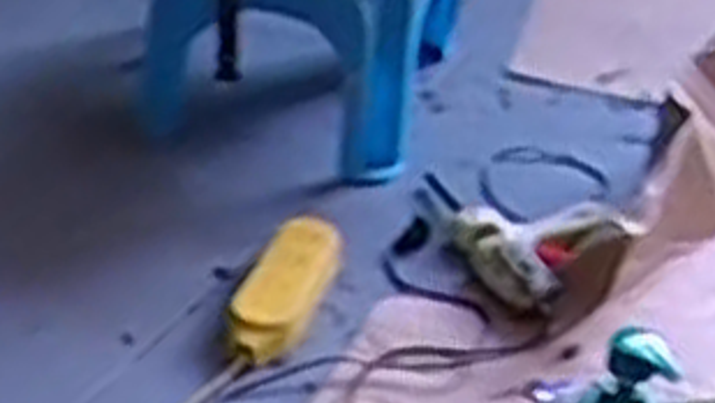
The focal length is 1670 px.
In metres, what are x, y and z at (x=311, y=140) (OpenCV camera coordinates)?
(-0.046, -0.061, 1.657)

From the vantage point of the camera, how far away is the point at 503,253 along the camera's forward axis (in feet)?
4.966

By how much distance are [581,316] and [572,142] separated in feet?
1.005

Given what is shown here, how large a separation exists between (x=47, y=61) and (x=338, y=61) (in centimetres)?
30.9

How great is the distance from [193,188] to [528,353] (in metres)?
0.445

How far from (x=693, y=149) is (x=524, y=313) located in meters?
0.206

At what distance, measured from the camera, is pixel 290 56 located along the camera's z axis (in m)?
1.603

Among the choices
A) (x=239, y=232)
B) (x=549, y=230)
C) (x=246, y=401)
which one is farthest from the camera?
(x=239, y=232)

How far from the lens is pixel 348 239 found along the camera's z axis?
5.013ft

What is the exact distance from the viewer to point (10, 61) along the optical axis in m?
1.684

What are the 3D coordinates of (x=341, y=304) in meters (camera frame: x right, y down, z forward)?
(-0.014, 0.090, 1.460)

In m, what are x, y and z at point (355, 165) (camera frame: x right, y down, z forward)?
(-0.003, -0.035, 1.661)

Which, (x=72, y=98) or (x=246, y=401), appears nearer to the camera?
(x=246, y=401)

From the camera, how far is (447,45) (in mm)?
1802

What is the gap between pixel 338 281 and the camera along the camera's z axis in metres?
1.482

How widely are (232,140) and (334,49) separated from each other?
15.9 cm

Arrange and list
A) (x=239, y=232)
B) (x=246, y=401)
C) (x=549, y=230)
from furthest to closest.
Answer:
1. (x=239, y=232)
2. (x=549, y=230)
3. (x=246, y=401)

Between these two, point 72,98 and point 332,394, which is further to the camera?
point 72,98

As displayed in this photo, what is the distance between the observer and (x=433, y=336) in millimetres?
1441

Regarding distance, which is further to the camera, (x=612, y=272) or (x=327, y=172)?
(x=327, y=172)

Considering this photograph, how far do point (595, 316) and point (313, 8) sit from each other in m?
0.385

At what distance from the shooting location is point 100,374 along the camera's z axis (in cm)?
140.3

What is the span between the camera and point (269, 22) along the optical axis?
159.1 centimetres
